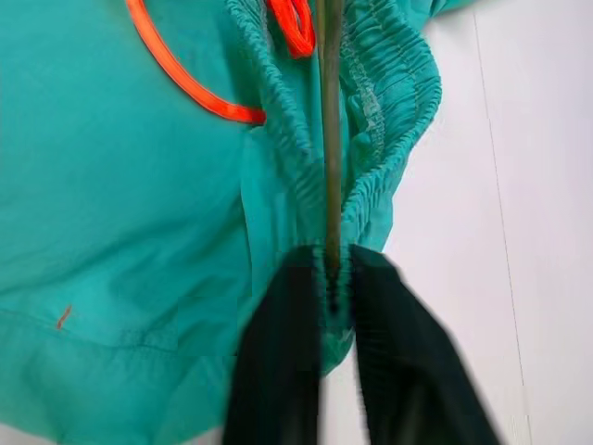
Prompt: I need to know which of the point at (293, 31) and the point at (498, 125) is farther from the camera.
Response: Probably the point at (498, 125).

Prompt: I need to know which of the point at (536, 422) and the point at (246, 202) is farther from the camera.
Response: Probably the point at (536, 422).

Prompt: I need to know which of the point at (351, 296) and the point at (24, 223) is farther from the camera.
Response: Probably the point at (24, 223).

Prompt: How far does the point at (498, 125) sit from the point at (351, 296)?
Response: Best guess: 23.4 centimeters.

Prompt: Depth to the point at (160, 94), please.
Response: It's 14.9 centimeters away.

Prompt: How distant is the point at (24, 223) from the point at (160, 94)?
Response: My estimate is 7.1 centimeters.

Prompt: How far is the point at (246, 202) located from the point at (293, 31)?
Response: roughly 7.3 centimeters

